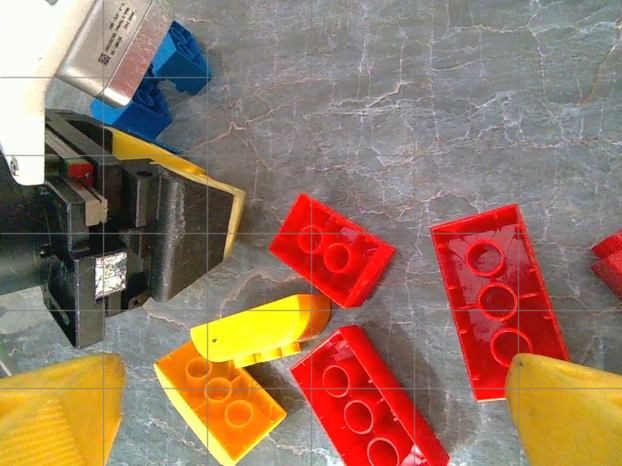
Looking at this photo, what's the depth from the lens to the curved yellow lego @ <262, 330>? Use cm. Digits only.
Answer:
16.5
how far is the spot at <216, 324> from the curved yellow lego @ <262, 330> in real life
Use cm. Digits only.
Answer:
2.7
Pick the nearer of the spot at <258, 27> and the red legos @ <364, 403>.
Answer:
red legos @ <364, 403>
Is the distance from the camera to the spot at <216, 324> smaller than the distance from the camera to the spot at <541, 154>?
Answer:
No.
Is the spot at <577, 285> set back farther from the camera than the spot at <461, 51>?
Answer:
No.
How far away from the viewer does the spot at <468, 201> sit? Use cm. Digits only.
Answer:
16.3
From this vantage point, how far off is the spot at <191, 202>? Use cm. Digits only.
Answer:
15.5
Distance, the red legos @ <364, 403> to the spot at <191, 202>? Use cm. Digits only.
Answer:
10.6
